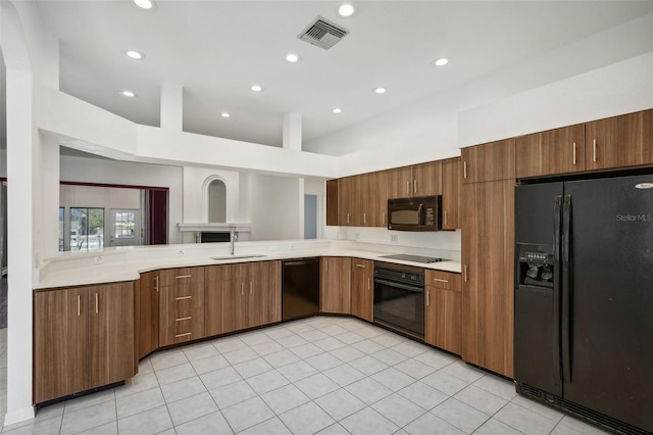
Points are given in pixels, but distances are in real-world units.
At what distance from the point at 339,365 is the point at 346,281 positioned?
4.94 feet

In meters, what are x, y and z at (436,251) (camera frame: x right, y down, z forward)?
(1.41, 0.44, 3.91)

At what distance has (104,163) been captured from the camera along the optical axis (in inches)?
261

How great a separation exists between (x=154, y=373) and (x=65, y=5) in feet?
10.0

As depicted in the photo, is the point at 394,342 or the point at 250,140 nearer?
the point at 394,342

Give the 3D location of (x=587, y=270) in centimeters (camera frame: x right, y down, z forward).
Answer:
(180, 36, 210)

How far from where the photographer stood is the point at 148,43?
2.75 meters

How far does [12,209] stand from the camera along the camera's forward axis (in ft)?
6.73

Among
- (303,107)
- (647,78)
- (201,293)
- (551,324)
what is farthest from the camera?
(303,107)

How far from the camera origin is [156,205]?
7207 millimetres

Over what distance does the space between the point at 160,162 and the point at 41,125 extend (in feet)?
4.60

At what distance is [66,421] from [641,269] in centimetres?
389

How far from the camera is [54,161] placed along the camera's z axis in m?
2.70

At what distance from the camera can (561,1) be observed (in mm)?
2223

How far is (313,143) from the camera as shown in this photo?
20.5 ft

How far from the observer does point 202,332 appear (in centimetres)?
342

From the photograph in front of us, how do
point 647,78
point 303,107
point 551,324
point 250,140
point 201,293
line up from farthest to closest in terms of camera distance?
point 250,140
point 303,107
point 201,293
point 551,324
point 647,78

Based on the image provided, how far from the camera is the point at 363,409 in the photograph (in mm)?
2230

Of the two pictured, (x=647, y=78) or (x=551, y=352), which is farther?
(x=551, y=352)

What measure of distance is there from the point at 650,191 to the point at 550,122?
0.78 m

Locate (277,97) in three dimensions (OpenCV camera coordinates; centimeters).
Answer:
(-65, -157, 399)

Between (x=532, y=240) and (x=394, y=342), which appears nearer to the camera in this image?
(x=532, y=240)

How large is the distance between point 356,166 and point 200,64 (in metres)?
2.44
